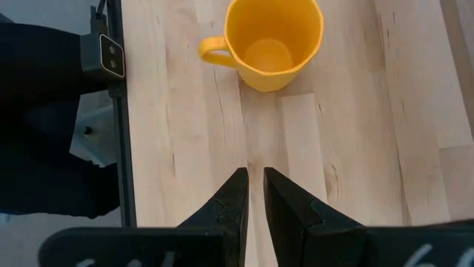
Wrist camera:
The handle seen at (212, 44): lateral and vertical shift needed to align the TCP?
(1) 1.3 inches left, 2.2 inches up (2) 1.3 inches right, 2.2 inches up (3) 1.3 inches left, 2.2 inches down (4) 1.3 inches right, 2.2 inches down
Answer:
1
Give me the side offset to the mug seen at (270, 40), measured from the fingertips.
(1) 1.3 inches left (2) 1.3 inches right
Answer:
2
Estimate how far from the lens the mug seen at (270, 40) is.
(1) 11.9 inches (2) 7.7 inches
Answer:
1
Estimate how much forward motion is left before the fingertips come level with the handle seen at (212, 44).
(1) 3.1 inches (2) 6.0 inches (3) 11.9 inches (4) 1.6 inches
Answer:
2
